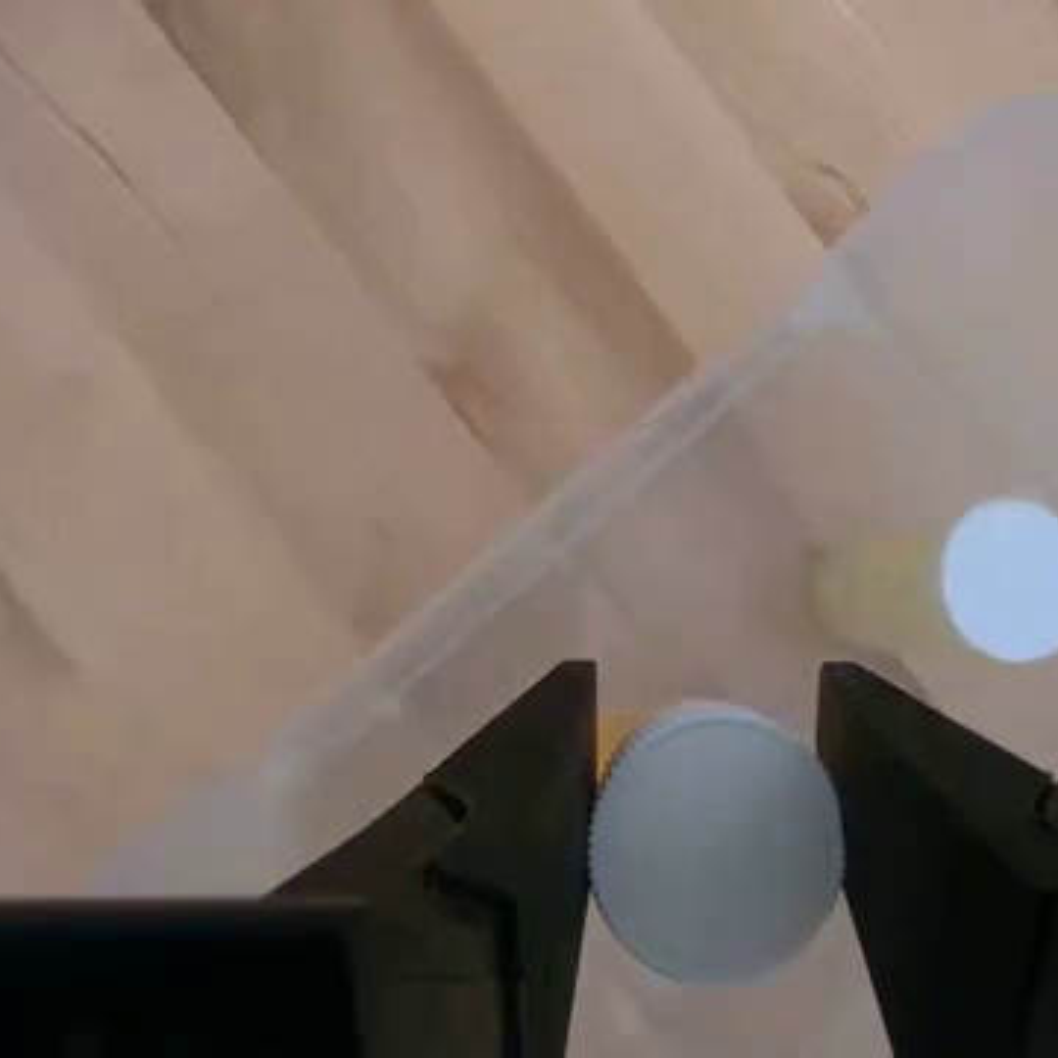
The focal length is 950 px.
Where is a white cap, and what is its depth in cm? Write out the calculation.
Location: (715, 833)
Edges: (717, 703), (717, 980)
Size in pixels = 980 - 703 = 277 px
True size ≈ 2.8 cm
Distance from the camera = focal length * true size / size in pixels = 950 * 2.8 / 277 = 9.6 cm
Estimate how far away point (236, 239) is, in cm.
20.2
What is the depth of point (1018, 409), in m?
0.23
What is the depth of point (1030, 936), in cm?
6.2
